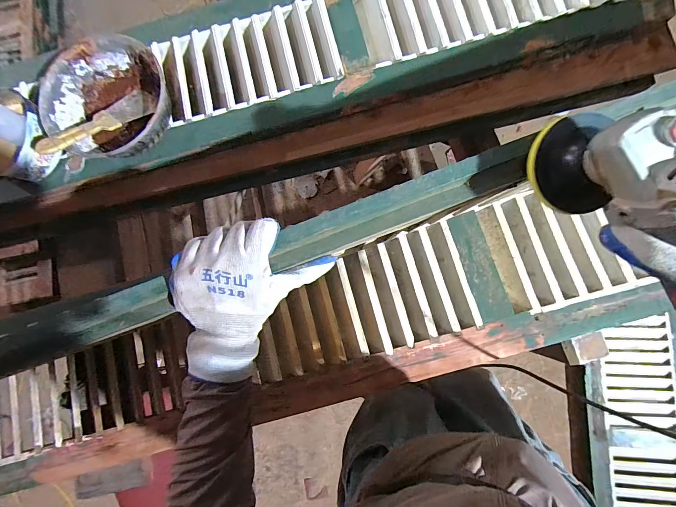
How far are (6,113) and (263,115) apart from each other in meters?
0.44

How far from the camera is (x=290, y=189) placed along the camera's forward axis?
1.42m

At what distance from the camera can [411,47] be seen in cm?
59.3

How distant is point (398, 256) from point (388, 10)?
453 millimetres

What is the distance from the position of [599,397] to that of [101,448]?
145.3 centimetres

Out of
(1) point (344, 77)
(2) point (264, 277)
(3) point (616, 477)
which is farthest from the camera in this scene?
(3) point (616, 477)

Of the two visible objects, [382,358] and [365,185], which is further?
[365,185]

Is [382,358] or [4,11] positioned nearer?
[382,358]

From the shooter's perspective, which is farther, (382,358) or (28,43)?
(28,43)

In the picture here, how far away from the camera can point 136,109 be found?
583mm

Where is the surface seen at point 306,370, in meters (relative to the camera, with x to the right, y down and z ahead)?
(-0.059, 0.219, 0.617)

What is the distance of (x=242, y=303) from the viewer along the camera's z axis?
0.963 ft

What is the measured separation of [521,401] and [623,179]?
4.044 ft

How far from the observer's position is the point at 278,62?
2.035 ft

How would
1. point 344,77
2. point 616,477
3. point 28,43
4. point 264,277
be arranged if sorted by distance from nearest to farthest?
point 264,277, point 344,77, point 616,477, point 28,43

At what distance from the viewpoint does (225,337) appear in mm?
303

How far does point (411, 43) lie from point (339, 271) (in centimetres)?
43.5

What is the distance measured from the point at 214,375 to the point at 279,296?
0.09 metres

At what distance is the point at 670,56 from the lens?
23.33 inches

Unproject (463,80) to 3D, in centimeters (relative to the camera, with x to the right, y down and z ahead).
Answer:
(23.6, -32.4, 61.7)

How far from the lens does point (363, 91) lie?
0.59 m

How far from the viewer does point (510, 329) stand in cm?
58.4

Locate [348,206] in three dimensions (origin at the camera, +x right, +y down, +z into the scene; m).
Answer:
(0.010, -0.044, 0.314)
